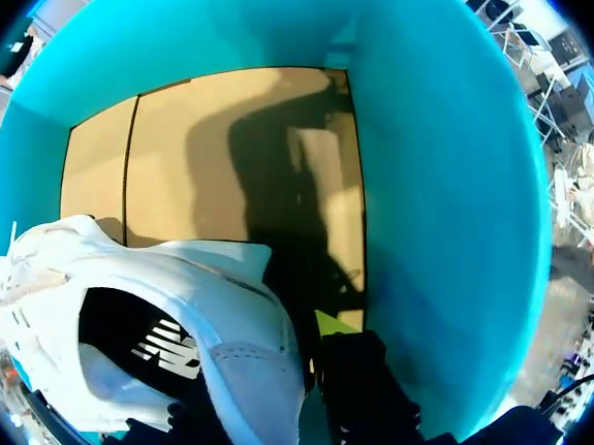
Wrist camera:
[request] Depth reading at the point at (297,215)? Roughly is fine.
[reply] Around 161 mm
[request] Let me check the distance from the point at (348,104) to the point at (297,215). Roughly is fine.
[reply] Around 105 mm
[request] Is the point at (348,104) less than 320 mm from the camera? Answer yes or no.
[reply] Yes
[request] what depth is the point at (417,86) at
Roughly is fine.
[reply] Around 72 mm
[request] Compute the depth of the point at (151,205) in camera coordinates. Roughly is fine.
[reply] Around 158 mm
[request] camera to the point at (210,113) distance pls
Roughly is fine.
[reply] Around 162 mm
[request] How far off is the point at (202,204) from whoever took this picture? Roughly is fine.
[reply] Around 160 mm
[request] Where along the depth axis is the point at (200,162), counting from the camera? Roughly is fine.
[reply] Around 160 mm
